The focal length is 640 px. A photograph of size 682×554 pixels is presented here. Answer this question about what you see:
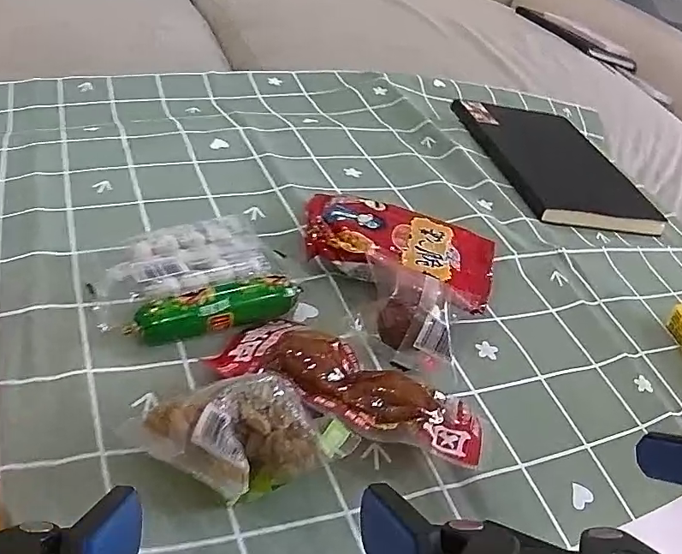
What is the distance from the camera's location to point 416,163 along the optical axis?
0.519 meters

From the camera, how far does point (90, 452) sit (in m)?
0.249

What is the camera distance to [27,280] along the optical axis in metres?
0.326

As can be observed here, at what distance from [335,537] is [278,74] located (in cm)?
50.5

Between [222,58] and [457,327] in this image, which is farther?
[222,58]

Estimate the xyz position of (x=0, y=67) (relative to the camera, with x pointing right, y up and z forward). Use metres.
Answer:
(-0.333, 0.222, 0.556)

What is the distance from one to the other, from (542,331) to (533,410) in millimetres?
69

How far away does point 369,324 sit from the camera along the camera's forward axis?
34.7 cm

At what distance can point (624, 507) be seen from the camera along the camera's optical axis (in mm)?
284

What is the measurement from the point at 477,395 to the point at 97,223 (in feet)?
0.818

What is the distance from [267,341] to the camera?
0.304m

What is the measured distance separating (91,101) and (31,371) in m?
0.326

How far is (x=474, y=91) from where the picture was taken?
70.3cm

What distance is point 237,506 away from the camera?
245mm

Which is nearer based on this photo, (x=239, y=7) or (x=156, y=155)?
(x=156, y=155)

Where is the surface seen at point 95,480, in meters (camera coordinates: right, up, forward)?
(-0.100, -0.083, 0.239)
